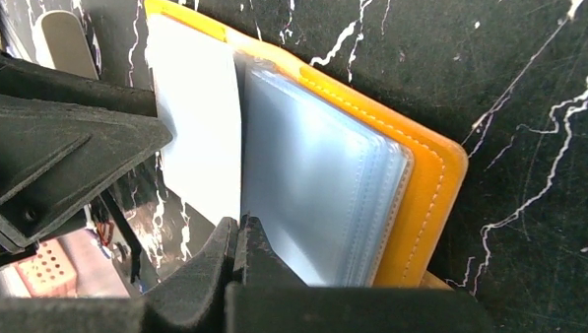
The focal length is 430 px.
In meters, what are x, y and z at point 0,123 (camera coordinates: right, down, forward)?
(-0.120, -0.018, 0.165)

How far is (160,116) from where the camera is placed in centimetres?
20.7

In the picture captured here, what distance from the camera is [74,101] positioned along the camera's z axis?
20.6 centimetres

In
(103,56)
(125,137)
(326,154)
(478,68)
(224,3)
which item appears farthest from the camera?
(103,56)

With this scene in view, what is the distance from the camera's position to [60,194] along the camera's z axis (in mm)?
188

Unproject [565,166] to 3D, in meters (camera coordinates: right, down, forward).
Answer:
(0.056, 0.000, 0.092)

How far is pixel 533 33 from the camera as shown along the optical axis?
8.9cm

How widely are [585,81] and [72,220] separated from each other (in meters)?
0.411

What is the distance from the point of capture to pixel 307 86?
5.09 inches

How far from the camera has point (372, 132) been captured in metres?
0.111

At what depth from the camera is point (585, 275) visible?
9.5 centimetres

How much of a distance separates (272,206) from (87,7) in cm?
21.4

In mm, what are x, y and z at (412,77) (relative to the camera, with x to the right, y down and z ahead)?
(30, -23, 111)

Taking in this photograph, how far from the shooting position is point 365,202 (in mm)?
114

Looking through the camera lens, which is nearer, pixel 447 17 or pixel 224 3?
pixel 447 17

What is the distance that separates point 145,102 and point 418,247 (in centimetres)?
16.1

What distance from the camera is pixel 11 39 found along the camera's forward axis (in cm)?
51.7

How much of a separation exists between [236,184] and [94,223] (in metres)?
0.303

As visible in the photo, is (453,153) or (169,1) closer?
(453,153)

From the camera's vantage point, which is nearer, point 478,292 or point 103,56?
point 478,292

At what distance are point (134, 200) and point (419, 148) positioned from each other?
270mm

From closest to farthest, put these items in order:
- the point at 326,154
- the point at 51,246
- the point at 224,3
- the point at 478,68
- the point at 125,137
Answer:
the point at 478,68
the point at 326,154
the point at 224,3
the point at 125,137
the point at 51,246
